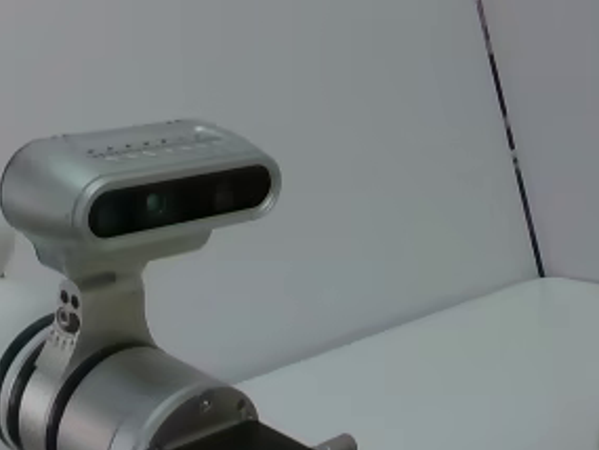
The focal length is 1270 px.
Q1. What's the camera's distance to the point at column 284, row 232?
(A) 2.090 metres (B) 0.955 metres
A1. (B)

Q2. I'd like to know the distance between the point at column 194, row 316 and the point at column 284, row 232.
(A) 0.046 metres (B) 0.092 metres
A2. (B)

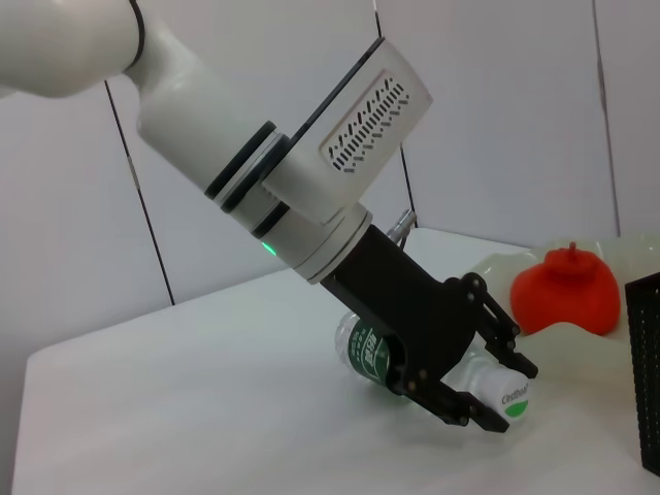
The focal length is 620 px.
Q3. What's the camera's distance to the point at column 142, row 84?
(A) 1.515 metres (B) 3.180 metres (C) 0.344 metres (D) 0.722 metres
A3. (C)

Q4. I'd like to know the distance between the point at column 177, row 65 and the bottle at column 495, row 391.
(A) 0.162 metres (B) 0.272 metres (C) 0.096 metres
A4. (B)

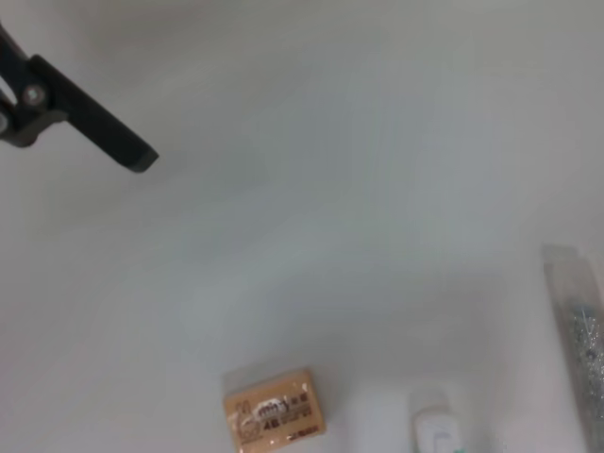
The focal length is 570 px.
Q5. What's the camera's distance to the point at column 182, row 252?
(A) 0.333 metres (B) 0.218 metres
A5. (B)

Q6. I'd like to know the distance between the point at column 433, row 408 and the eraser at column 275, row 412.
(A) 0.058 metres (B) 0.128 metres (C) 0.027 metres (D) 0.012 metres
A6. (A)

